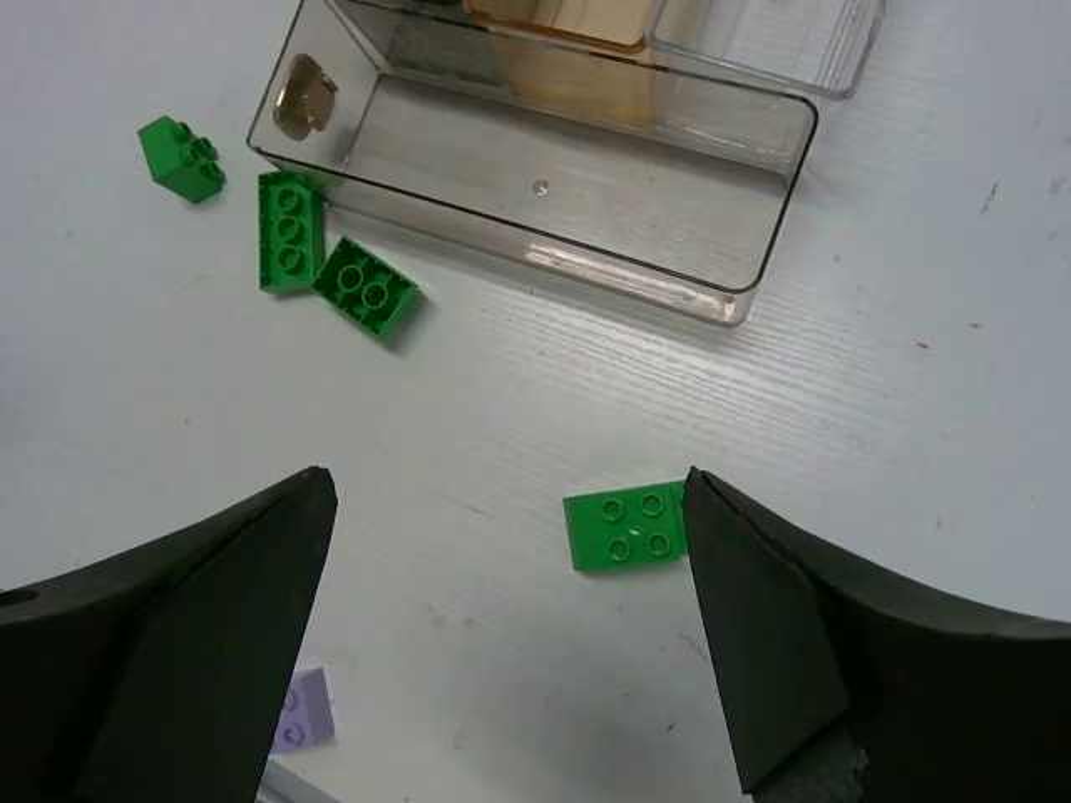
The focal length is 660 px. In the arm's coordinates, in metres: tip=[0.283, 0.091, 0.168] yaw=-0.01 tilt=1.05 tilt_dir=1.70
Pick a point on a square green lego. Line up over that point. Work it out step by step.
Square green lego: at (358, 283)
Where the gripper would land: (592, 495)
Error right in the image ≈ -0.119 m
Error up in the image ≈ 0.104 m
Image right, in the arm's axes = (cos(yaw), sin(yaw)) = (cos(-0.01), sin(-0.01)) = (1.000, -0.010)
Image up, in the arm's axes = (-sin(yaw), cos(yaw)) = (0.010, 1.000)
Move = error right * image right + error up * image up = -0.119 * (1.000, -0.010) + 0.104 * (0.010, 1.000) = (-0.118, 0.105) m
Target = tip + move = (0.283, 0.091) + (-0.118, 0.105) = (0.165, 0.196) m
Length of the move = sqrt((-0.118)^2 + 0.105^2) = 0.158 m
Lined up to begin with (within 0.02 m)? 0.158 >= 0.02, so no
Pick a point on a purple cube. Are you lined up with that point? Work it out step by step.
Purple cube: at (307, 723)
Where the gripper would land: (592, 495)
Error right in the image ≈ -0.138 m
Error up in the image ≈ -0.109 m
Image right, in the arm's axes = (cos(yaw), sin(yaw)) = (cos(-0.01), sin(-0.01)) = (1.000, -0.010)
Image up, in the arm's axes = (-sin(yaw), cos(yaw)) = (0.010, 1.000)
Move = error right * image right + error up * image up = -0.138 * (1.000, -0.010) + (-0.109) * (0.010, 1.000) = (-0.139, -0.108) m
Target = tip + move = (0.283, 0.091) + (-0.139, -0.108) = (0.144, -0.017) m
Length of the move = sqrt((-0.139)^2 + (-0.108)^2) = 0.176 m
Lined up (within 0.02 m)? 0.176 >= 0.02, so no
